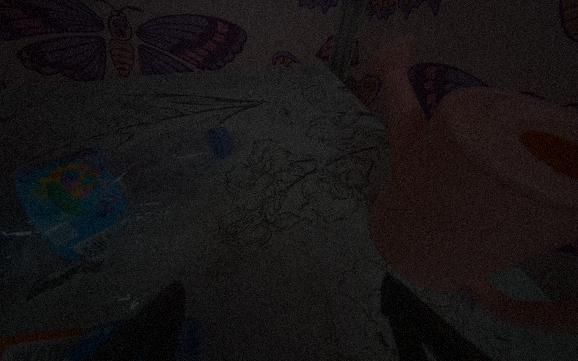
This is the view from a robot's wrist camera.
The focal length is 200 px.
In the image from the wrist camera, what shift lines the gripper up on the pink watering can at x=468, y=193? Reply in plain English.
3.8 inches to the right and 1.3 inches up in the gripper's frame.
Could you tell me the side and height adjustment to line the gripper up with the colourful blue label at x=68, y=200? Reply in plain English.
Translate 5.8 inches to the left and 0.5 inches up.
